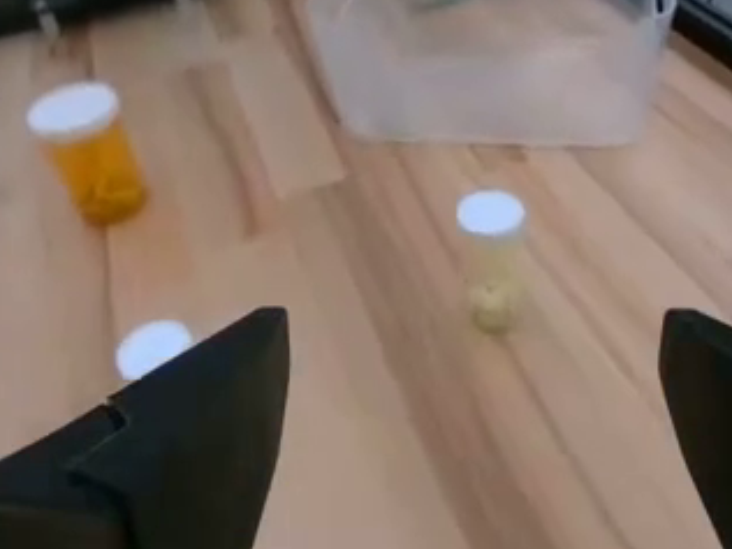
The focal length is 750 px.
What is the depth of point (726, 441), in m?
0.088
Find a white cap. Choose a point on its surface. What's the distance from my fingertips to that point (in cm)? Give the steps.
Where the fingertips would meet: pixel (487, 334), depth ~ 10.9 cm
White cap: pixel (77, 110), depth ~ 38.1 cm
Forward = object depth - fingertip depth = 38.1 - 10.9 = 27.2 cm
Right of the fingertips ~ -18.2 cm
Down from the fingertips ~ -6.8 cm
Total distance = sqrt(forward**2 + right**2 + down**2) = sqrt(27.2**2 + (-18.2)**2 + (-6.8)**2) = 33.4 cm
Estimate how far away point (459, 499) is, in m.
0.274
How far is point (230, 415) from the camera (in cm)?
7.9
